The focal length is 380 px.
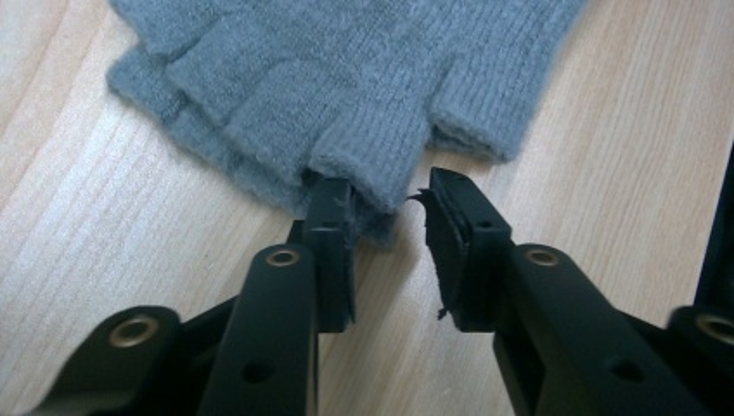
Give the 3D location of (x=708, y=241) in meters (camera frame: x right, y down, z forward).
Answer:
(0.129, 0.013, 0.140)

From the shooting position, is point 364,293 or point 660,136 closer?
point 364,293

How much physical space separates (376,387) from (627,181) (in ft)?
0.370

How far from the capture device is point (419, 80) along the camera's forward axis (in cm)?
11.9

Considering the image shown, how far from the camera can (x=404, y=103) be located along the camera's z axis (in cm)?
11.6

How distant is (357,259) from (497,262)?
0.047 m

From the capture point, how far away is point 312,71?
0.115 m

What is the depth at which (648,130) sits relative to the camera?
0.139m

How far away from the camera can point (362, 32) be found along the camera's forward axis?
0.119 metres

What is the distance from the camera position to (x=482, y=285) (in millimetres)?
80

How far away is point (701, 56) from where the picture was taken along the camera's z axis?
148mm

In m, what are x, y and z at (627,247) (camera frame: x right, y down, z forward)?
(0.091, 0.013, 0.130)

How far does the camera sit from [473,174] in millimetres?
125

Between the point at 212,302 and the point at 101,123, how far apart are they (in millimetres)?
61

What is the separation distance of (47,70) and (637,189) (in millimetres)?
195

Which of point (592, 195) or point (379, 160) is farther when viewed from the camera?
point (592, 195)

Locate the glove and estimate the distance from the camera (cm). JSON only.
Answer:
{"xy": [347, 70], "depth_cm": 11.7}
